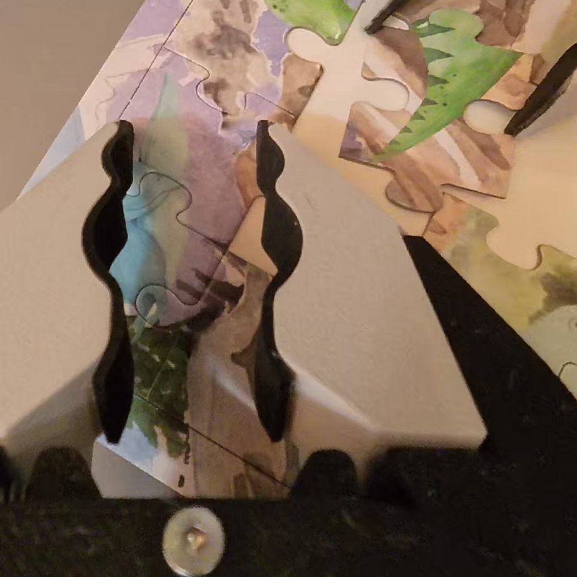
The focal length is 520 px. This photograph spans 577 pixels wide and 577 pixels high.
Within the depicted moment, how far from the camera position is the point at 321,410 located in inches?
2.93

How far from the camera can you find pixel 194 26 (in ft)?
0.48

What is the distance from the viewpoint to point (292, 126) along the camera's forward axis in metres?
0.15

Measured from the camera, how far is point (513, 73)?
16.4cm

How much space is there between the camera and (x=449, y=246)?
0.16 metres

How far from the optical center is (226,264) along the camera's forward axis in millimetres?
149

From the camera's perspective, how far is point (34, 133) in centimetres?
13.9
